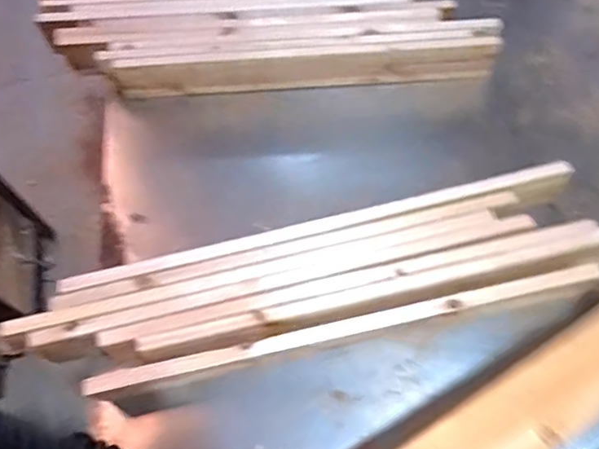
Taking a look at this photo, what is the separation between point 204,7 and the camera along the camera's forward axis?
30.00 inches

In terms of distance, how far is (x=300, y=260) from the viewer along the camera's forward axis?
0.556 m

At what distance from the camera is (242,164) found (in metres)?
0.696

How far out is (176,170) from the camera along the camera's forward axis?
0.710 meters

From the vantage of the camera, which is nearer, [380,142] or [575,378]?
[575,378]

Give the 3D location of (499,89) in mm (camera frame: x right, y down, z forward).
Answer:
(259, -176, 710)

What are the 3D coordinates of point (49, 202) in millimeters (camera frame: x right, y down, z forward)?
(-730, -65, 1625)

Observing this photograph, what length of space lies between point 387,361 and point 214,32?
1.531 ft

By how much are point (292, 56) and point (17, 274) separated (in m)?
0.953

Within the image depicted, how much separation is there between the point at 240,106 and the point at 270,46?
0.091 m

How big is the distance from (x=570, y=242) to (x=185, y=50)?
20.11 inches

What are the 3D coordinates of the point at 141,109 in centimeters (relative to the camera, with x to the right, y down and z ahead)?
(-21.3, -15.5, 74.6)

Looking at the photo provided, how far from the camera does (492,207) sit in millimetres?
574

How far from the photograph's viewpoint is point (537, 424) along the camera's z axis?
0.394m

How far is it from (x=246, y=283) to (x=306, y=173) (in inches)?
7.50

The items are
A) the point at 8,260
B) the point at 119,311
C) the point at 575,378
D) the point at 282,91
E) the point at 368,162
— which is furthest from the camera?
the point at 8,260

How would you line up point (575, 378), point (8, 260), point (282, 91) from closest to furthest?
point (575, 378), point (282, 91), point (8, 260)

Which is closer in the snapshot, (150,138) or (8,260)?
(150,138)

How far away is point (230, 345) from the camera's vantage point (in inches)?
20.27

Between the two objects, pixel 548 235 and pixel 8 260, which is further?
pixel 8 260

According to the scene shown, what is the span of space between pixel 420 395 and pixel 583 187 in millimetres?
317

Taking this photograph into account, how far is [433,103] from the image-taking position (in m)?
0.726

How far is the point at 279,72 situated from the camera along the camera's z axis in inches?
28.69
